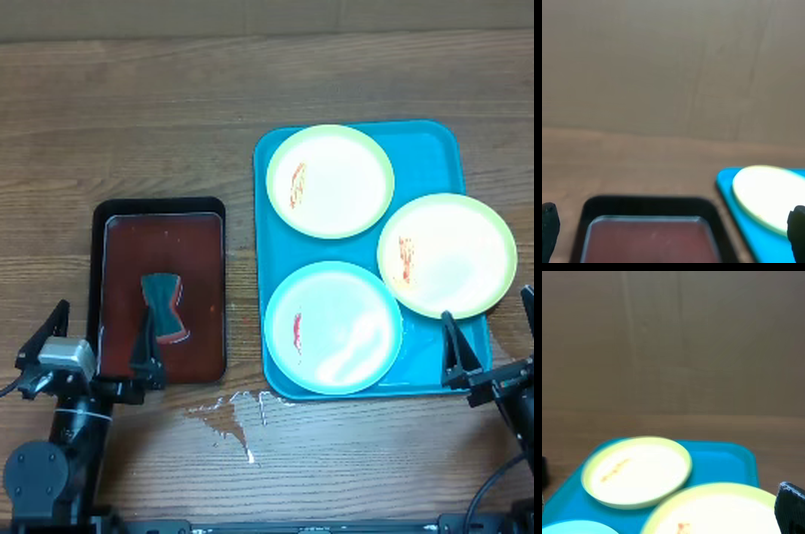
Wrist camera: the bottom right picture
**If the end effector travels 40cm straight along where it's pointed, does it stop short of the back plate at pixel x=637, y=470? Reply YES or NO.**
NO

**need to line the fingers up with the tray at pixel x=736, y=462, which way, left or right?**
right

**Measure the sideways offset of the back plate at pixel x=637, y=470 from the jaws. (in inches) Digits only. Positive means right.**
-1.5

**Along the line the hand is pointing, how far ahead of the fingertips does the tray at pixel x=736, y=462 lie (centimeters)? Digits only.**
27.6

